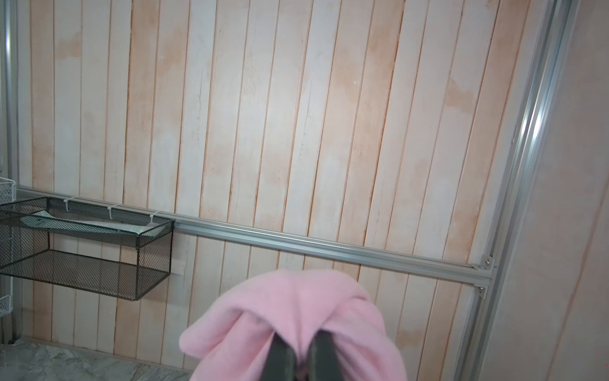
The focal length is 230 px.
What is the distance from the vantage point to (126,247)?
1.983 feet

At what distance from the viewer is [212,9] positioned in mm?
532

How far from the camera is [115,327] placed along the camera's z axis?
645mm

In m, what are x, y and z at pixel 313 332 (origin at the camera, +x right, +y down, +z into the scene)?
(0.003, 0.042, 0.075)

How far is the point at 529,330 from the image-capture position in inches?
18.33

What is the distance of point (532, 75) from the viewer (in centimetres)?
48.9

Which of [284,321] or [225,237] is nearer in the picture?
[284,321]

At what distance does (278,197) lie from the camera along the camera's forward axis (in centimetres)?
58.5

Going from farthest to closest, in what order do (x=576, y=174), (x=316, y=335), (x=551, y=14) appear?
(x=551, y=14)
(x=576, y=174)
(x=316, y=335)

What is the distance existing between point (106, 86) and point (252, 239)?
0.509 metres

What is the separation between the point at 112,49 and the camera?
0.553 meters

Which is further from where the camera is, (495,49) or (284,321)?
(495,49)

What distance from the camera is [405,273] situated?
23.16 inches

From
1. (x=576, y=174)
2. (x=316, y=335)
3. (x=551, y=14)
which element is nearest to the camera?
(x=316, y=335)

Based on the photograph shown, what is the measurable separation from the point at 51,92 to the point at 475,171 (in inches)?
41.48

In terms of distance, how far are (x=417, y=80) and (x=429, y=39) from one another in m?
0.083

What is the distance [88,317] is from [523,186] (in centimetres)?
112.0

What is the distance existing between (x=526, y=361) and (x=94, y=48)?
1.138 m

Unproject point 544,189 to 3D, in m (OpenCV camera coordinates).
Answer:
(0.469, -0.003, 0.466)

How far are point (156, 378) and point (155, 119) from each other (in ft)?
1.988

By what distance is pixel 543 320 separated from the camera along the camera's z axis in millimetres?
444

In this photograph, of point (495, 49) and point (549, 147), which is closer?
point (549, 147)

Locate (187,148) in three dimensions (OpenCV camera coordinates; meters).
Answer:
(-0.294, -0.100, 0.579)
